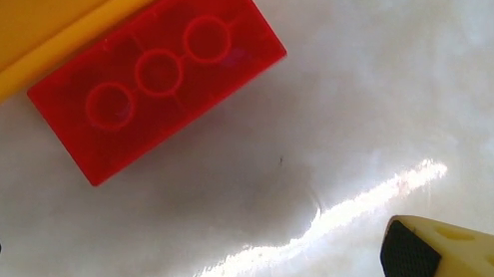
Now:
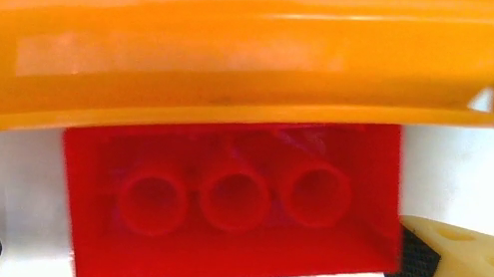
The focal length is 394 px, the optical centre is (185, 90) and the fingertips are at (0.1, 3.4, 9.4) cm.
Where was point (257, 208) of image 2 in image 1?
[177, 68]
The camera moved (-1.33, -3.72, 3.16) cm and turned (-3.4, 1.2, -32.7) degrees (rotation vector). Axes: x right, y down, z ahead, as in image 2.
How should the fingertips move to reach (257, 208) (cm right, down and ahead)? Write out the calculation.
In image 1: (177, 68)
Lens distortion: small
Without the rotation = (177, 68) rotated by (3.4, -1.2, 32.7) degrees = (189, 43)
Disparity in y = 43 − 208 = -165 px
Pixels from centre = 43 − 90 = -47 px
Depth = (focal length × move down − pixels from centre × move ahead) ÷ disparity = (394 × (-3.72) − (-47) × 3.16) ÷ (-165) = (-1465.68 − (-148.52)) ÷ (-165) = -1317.16 ÷ (-165) = 8.0 cm
Right of the camera = (x − centre x) × depth ÷ focal length = (257 − 185) × 8.0 ÷ 394 = 1.5 cm
Down from the camera = (y − centre y) × depth ÷ focal length = (208 − 90) × 8.0 ÷ 394 = 2.4 cm
Offset = (right, down, depth) − fingertips = (1.5, 2.4, 8.0) − (0.1, 3.4, 9.4) = (1.4, -1.0, -1.4) cm
Would the fingertips close on that exact spot? maybe
